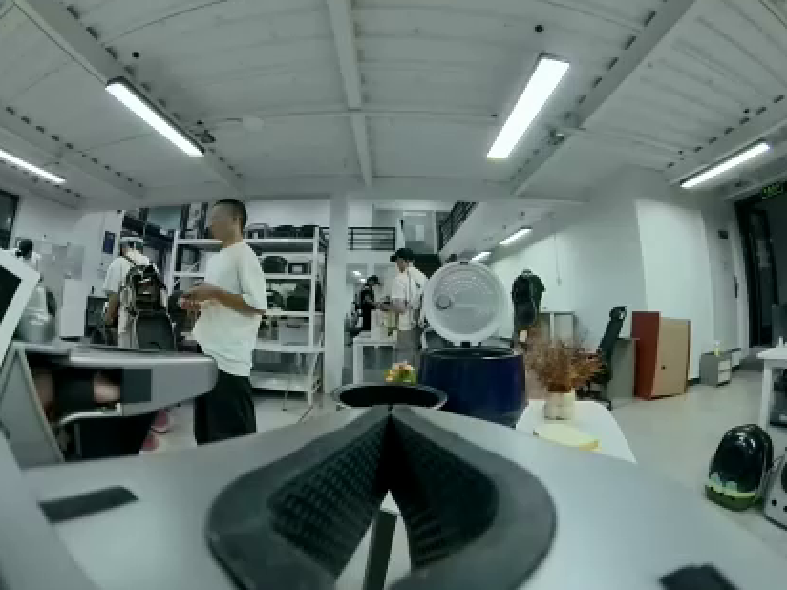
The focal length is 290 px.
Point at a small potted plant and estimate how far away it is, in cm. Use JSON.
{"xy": [558, 369], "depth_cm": 72.4}
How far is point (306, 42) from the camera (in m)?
1.720
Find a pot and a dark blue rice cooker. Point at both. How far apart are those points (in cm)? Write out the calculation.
Pot: pixel (392, 398), depth ≈ 64.5 cm
Dark blue rice cooker: pixel (472, 379), depth ≈ 61.4 cm
Offset in the image plane ≈ 19.0 cm
Depth offset = 64.5 − 61.4 = 3.1 cm
Distance = √(offset in the image plane² + depth offset²) = √(19.0² + 3.1²) = 19.3 cm
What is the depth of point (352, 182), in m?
3.880
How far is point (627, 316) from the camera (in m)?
2.975
